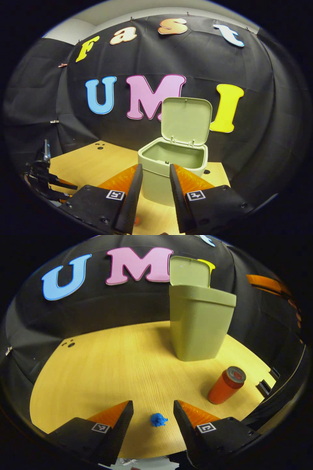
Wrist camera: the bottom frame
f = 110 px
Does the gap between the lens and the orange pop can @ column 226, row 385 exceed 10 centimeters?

Yes

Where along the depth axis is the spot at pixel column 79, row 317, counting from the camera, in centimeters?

About 44.1 centimeters from the camera.

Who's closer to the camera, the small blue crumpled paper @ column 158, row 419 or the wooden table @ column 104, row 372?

Closer: the small blue crumpled paper

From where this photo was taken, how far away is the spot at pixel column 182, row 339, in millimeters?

That's 323 millimeters.

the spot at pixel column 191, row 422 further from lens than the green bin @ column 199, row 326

No

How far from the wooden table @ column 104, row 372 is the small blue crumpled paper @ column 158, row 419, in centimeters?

About 25.3 centimeters.

